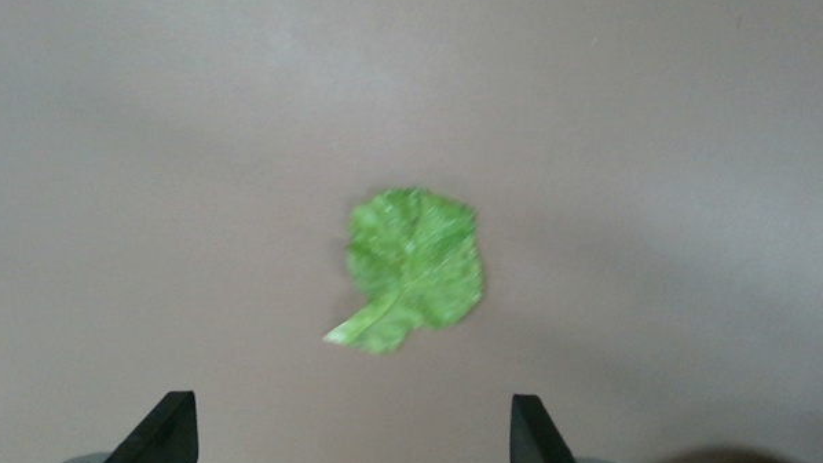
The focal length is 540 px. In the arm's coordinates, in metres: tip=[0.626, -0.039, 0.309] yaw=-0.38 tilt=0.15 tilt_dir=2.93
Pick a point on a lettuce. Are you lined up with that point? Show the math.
Lettuce: pixel (413, 266)
Going straight down, the gripper lands at: (428, 254)
Gap right in the image: about -0.013 m
Gap up in the image: about -0.012 m
Image right, in the arm's axes = (cos(yaw), sin(yaw)) = (cos(-0.38), sin(-0.38)) = (0.929, -0.371)
Image up, in the arm's axes = (-sin(yaw), cos(yaw)) = (0.371, 0.929)
Move = gap right * image right + gap up * image up = -0.013 * (0.929, -0.371) + (-0.012) * (0.371, 0.929) = (-0.017, -0.006) m
Target = tip + move = (0.626, -0.039) + (-0.017, -0.006) = (0.609, -0.045) m
Distance to move = sqrt((-0.017)^2 + (-0.006)^2) = 0.018 m
Lined up (within 0.02 m)? 0.018 < 0.02, so yes
